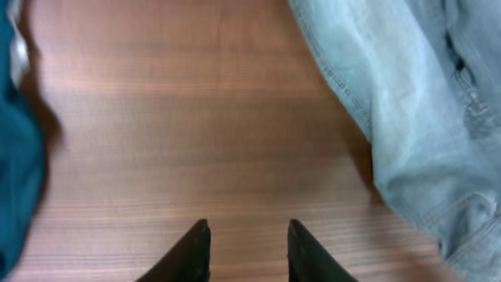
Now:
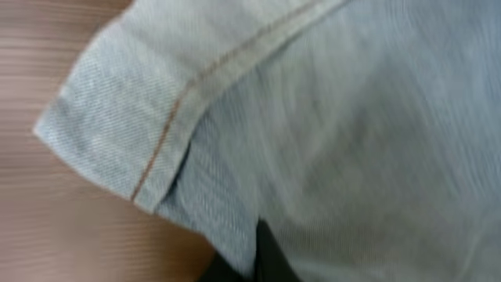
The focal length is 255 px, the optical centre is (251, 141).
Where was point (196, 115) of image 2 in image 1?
out of view
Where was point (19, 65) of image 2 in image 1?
out of view
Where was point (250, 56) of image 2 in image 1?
out of view
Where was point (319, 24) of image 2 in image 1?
out of view
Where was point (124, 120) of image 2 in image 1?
out of view
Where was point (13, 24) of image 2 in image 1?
out of view
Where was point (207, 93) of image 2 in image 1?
out of view
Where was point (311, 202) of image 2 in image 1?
[291, 24]
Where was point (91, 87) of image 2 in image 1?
out of view
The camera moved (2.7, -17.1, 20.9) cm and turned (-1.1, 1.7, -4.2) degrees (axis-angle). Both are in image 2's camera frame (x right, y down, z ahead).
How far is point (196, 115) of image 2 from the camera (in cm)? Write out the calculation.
Match in image 1: out of view, so can't triangulate
Depth by eye ~ 8.7 cm
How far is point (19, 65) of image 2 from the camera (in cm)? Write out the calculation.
Match in image 1: out of view, so can't triangulate
Depth by eye ~ 7.3 cm
